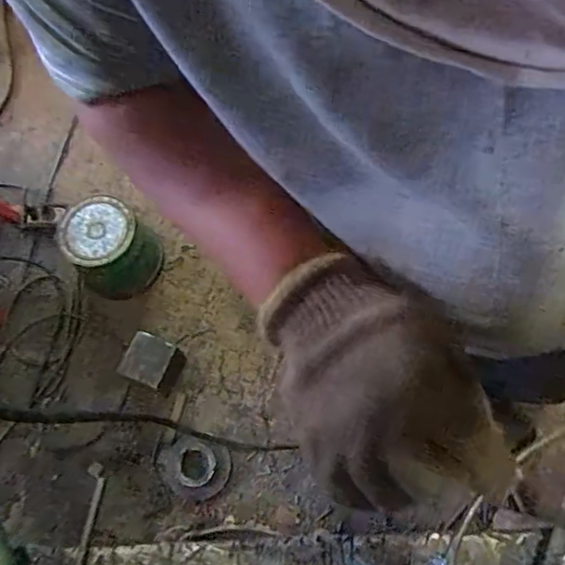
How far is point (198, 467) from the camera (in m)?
1.152
